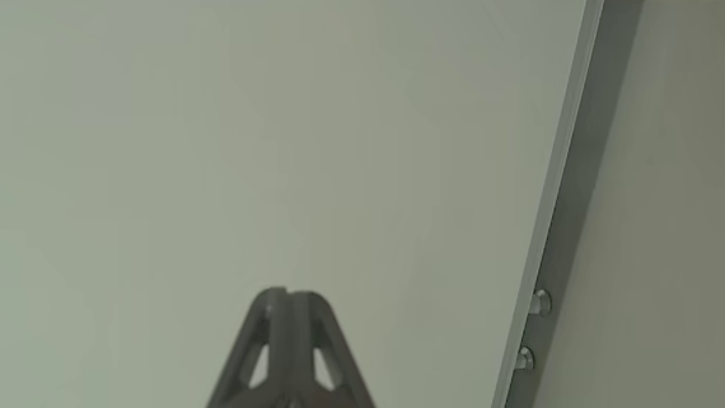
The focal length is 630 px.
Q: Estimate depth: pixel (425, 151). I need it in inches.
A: 28.7 inches
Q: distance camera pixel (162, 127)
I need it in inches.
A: 25.2 inches
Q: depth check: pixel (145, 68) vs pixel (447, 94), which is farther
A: Pixel (447, 94)
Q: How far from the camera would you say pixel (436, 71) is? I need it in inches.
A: 27.4 inches
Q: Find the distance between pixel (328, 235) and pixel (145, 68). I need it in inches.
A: 11.0 inches
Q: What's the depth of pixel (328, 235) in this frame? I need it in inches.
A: 29.1 inches
